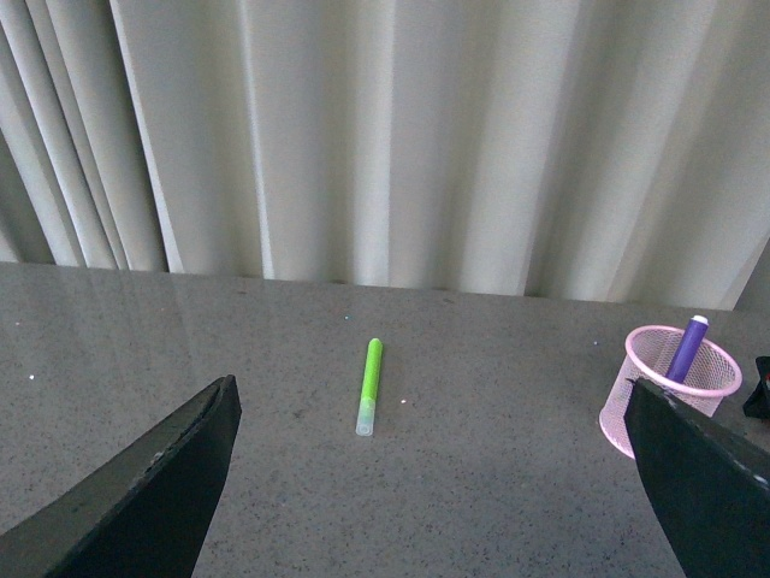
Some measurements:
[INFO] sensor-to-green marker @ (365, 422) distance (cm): 45
